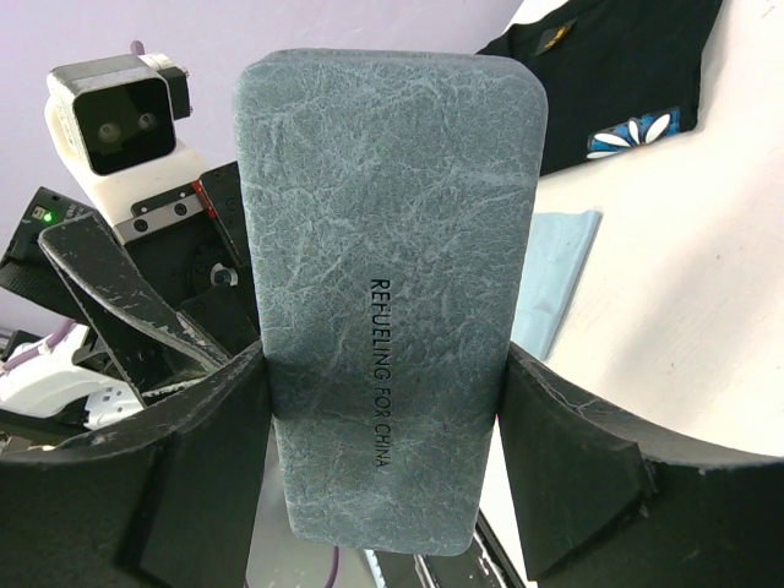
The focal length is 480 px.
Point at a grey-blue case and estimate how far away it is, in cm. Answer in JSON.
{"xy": [390, 164], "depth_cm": 9.9}
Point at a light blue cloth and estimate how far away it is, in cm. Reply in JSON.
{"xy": [561, 238], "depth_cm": 43.5}
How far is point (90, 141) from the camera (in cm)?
20.4
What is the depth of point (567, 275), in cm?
41.3
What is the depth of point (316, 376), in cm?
12.7
